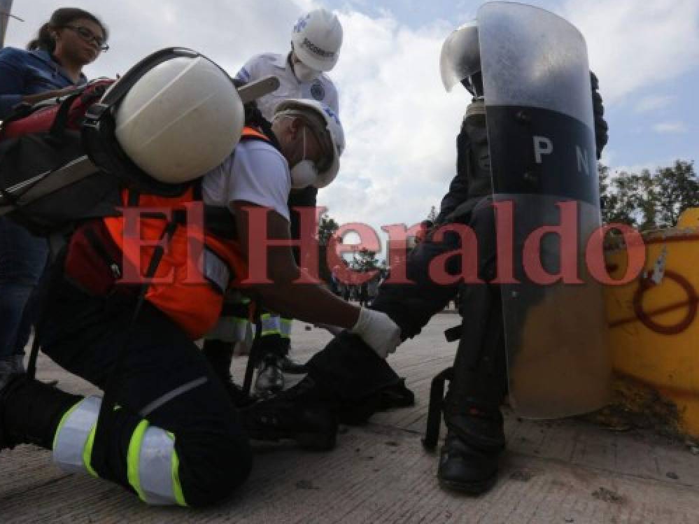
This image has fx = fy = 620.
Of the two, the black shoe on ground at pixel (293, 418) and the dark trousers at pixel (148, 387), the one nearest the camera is the dark trousers.
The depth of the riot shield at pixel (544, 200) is 1.4 m.
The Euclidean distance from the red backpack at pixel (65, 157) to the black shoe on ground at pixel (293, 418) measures 0.8 m.
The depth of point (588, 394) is 1.4 m.
